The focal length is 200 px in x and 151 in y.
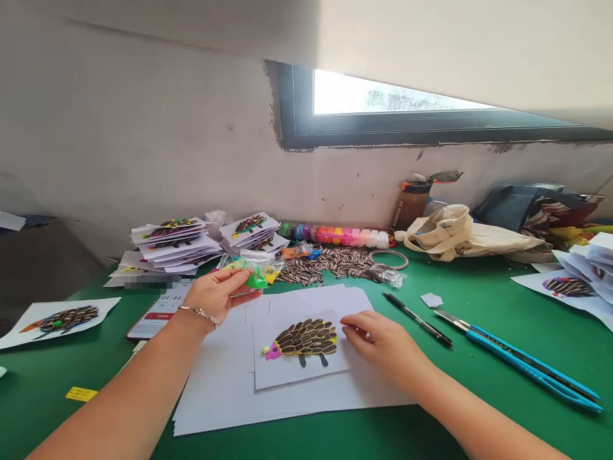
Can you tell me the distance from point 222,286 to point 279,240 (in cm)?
31.3

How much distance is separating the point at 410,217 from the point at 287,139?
16.86 inches

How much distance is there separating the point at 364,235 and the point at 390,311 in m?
0.252

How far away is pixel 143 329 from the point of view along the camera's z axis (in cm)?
30.9

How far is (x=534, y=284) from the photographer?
45.5 centimetres

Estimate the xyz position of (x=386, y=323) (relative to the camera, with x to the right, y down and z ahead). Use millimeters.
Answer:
(107, 168, 277)

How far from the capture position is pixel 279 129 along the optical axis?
467mm

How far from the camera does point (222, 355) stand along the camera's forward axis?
0.946 feet

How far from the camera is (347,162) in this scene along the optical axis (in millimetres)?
533

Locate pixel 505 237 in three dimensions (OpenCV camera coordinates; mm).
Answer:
(445, 23, 481)

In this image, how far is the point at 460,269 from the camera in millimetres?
505

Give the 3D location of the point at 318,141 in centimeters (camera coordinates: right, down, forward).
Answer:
(2.8, -28.9, 49.3)

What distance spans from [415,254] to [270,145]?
528mm

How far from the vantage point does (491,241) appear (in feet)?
1.557

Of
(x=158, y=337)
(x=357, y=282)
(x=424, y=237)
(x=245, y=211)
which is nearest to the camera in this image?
(x=158, y=337)

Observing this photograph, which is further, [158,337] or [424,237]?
[424,237]

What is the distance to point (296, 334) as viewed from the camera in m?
0.313

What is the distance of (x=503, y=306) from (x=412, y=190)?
0.376 m

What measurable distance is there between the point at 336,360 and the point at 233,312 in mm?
201

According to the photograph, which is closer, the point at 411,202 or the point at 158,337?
the point at 158,337

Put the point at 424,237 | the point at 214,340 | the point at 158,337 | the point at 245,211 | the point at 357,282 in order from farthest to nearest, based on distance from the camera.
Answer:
the point at 245,211 → the point at 424,237 → the point at 357,282 → the point at 214,340 → the point at 158,337

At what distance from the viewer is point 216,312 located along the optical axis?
0.815ft

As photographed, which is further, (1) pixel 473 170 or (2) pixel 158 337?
(1) pixel 473 170
